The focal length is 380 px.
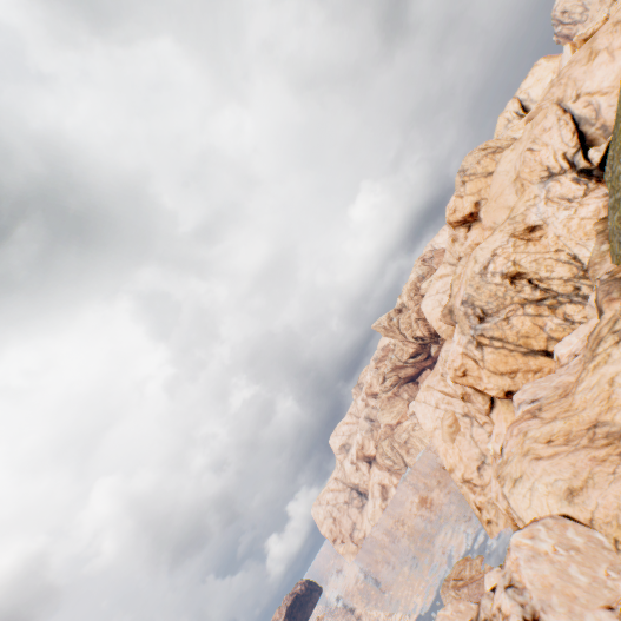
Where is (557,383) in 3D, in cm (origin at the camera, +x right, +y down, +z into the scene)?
(1979, 570, 3163)

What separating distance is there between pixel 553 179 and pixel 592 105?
7.89 m

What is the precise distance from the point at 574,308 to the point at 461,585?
45.1 m

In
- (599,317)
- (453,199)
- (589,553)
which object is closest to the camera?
(589,553)

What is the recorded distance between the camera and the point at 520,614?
59.4 feet

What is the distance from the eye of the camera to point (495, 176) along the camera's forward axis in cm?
5670

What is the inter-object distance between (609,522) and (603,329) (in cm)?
1298

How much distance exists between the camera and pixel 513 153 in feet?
174

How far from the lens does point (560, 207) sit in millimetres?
44269

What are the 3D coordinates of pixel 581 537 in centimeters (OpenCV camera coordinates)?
(1356, 1127, 2020)

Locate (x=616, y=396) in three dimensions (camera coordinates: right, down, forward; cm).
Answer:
(1830, 503, 2390)

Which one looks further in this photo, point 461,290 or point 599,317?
point 461,290

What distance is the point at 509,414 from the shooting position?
171 feet

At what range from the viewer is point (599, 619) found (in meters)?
16.6

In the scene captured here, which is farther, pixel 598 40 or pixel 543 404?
pixel 598 40

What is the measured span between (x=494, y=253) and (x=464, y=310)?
794cm

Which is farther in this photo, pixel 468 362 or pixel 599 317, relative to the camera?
pixel 468 362

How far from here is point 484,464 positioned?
68538 millimetres

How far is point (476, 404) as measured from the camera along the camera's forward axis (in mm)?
56794

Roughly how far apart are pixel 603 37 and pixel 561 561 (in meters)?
47.8

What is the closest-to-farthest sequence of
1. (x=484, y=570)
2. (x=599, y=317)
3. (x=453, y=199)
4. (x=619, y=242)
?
(x=599, y=317), (x=619, y=242), (x=484, y=570), (x=453, y=199)

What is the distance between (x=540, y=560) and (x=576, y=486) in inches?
200

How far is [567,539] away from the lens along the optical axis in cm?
2030
